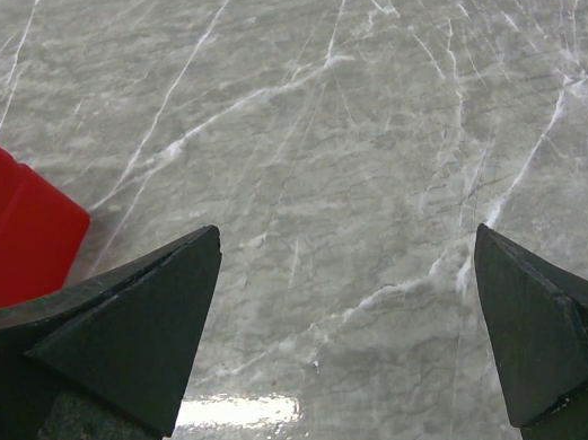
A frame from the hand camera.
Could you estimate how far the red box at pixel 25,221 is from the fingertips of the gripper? 200 millimetres
